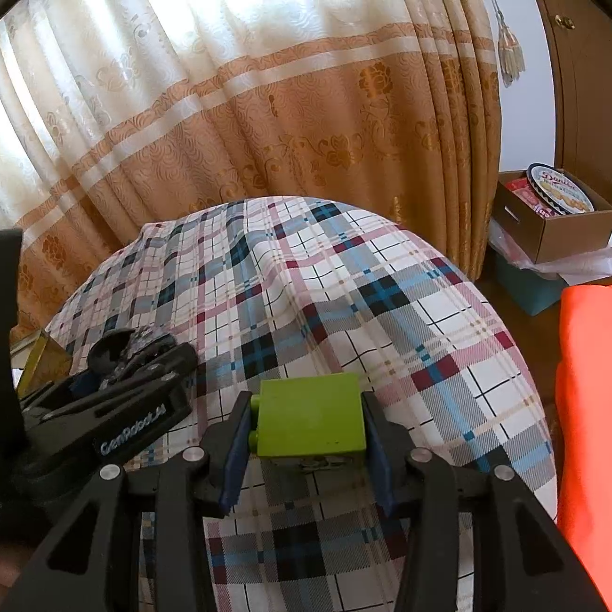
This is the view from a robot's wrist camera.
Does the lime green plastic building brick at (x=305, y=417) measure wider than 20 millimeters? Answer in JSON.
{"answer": true}

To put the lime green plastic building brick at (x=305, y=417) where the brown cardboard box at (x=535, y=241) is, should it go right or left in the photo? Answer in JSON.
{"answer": "right"}

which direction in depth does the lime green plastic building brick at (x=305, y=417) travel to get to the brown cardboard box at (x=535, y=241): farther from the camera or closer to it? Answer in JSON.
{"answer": "farther"}

